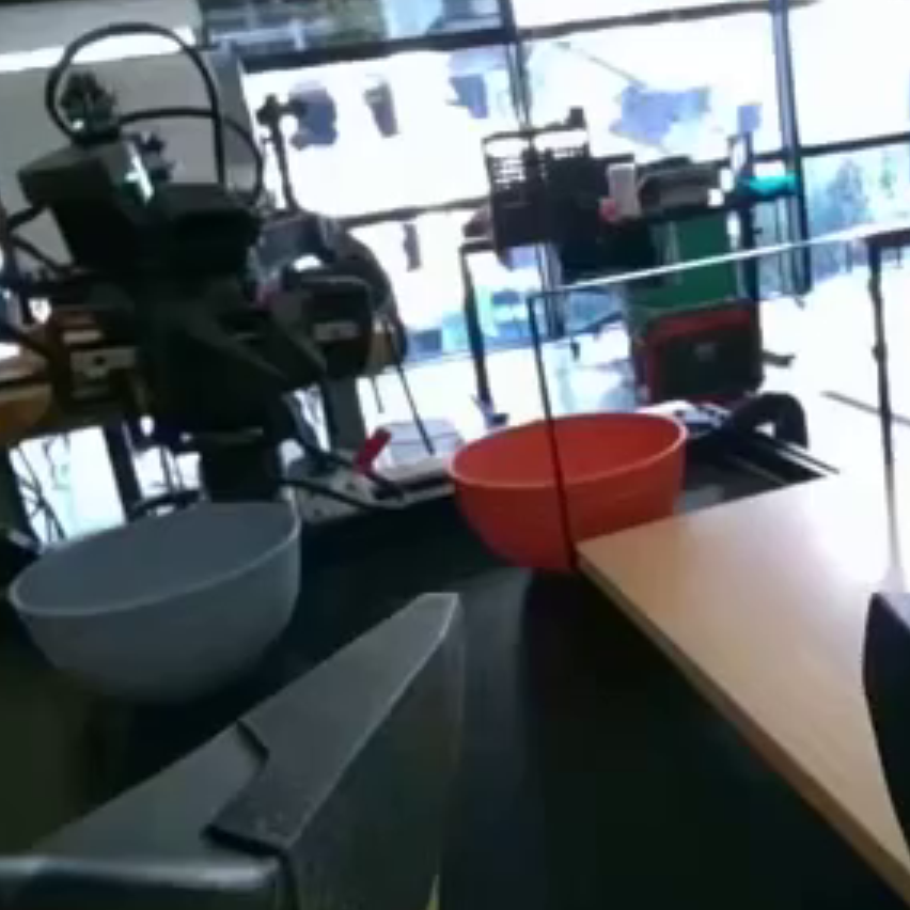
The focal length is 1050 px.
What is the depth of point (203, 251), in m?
0.582
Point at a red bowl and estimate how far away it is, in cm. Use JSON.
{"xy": [514, 491], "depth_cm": 58.9}
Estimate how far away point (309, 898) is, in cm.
6.2
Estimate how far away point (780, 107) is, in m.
3.560
